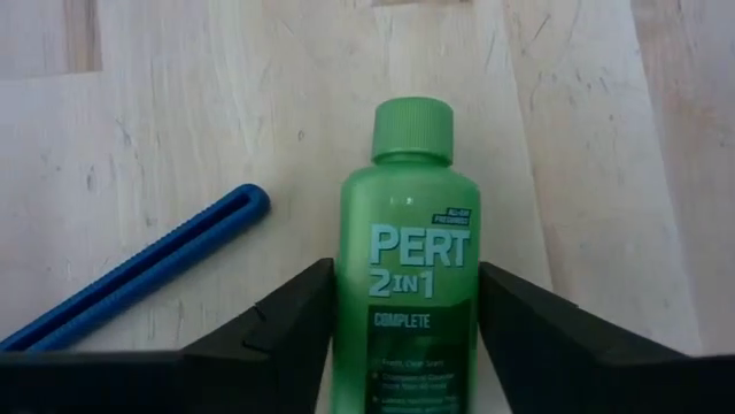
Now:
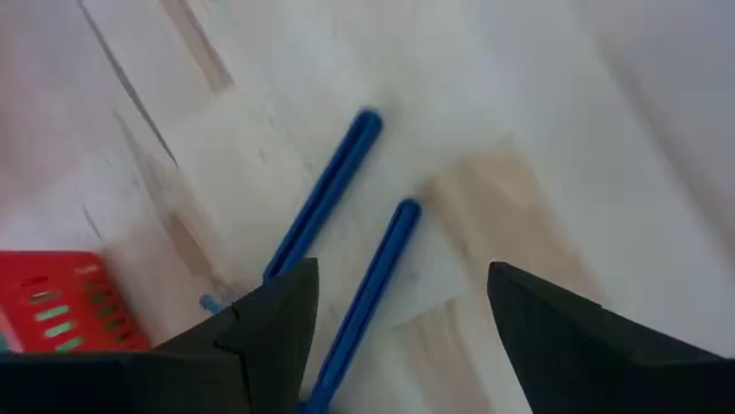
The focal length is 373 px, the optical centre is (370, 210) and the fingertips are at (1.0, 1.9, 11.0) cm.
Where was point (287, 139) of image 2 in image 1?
[136, 174]
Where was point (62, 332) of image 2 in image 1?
out of view
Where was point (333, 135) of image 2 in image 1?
[202, 195]
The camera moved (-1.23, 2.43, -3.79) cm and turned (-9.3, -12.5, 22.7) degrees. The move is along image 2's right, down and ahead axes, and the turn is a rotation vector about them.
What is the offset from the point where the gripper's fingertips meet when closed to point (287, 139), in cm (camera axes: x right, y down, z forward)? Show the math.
Match in image 1: (136, 174)
Lens distortion: small
Corrected for the turn = (136, 174) rotated by (9.3, 12.5, -22.7) degrees = (227, 190)
Disparity in x = 227 − 287 = -60 px
Pixels from centre = 227 − 370 = -143 px
Depth = (focal length × move right − pixels from centre × move ahead) / disparity = (373 × (-1.23) − (-143) × (-3.79)) / (-60) = (-458.79 − 541.97) / (-60) = -1000.76 / (-60) = 16.7 cm
Right of the camera = (x − centre x) × depth / focal length = (287 − 370) × 16.7 / 373 = -3.7 cm
Down from the camera = (y − centre y) × depth / focal length = (139 − 210) × 16.7 / 373 = -3.2 cm
From the fingertips = (right, down, depth) − fingertips = (-3.7, -3.2, 16.7) − (1.0, 1.9, 11.0) = (-4.7, -5.1, 5.7) cm
If I closed now, would that point be between the fingertips? no
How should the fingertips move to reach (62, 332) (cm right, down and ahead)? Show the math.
Match in image 1: out of view, so can't triangulate
Depth by eye ≈ 14.3 cm
Right of the camera ≈ -12.0 cm
Down from the camera ≈ 4.8 cm
From the fingertips = (right, down, depth) − fingertips = (-12.0, 4.8, 14.3) − (1.0, 1.9, 11.0) = (-13.0, 2.9, 3.3) cm
If I closed now, would that point be between the fingertips? no
